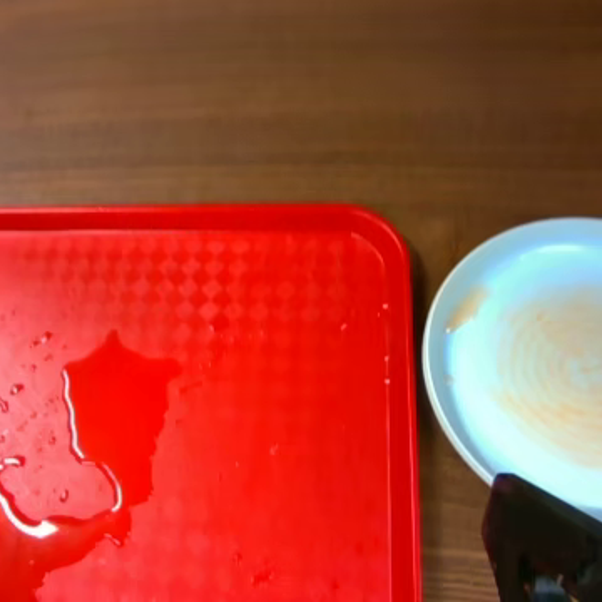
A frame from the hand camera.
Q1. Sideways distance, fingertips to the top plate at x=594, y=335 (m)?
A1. 0.23 m right

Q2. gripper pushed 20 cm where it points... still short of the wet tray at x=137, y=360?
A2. Yes

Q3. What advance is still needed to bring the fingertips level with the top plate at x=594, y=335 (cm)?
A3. 22 cm

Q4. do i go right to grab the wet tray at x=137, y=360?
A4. No

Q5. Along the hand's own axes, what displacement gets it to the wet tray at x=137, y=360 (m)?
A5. 0.06 m left / 0.13 m down / 0.26 m forward

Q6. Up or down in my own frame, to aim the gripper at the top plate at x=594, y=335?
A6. Down

